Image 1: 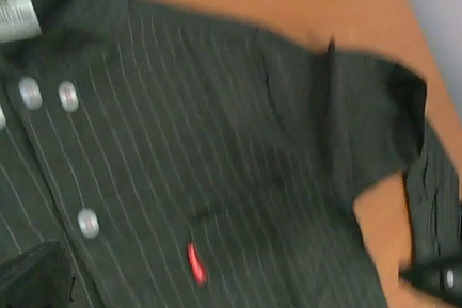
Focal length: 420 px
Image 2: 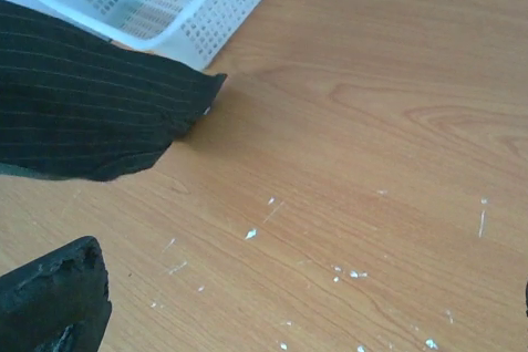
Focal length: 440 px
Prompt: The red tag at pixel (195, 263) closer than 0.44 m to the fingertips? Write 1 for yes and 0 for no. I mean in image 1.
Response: 1

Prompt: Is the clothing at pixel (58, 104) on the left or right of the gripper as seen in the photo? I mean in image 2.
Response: In the photo, the clothing at pixel (58, 104) is found to the left of the gripper.

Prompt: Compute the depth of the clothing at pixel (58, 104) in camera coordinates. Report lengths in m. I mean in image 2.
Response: The distance between the lens and the clothing at pixel (58, 104) is 0.321 m.

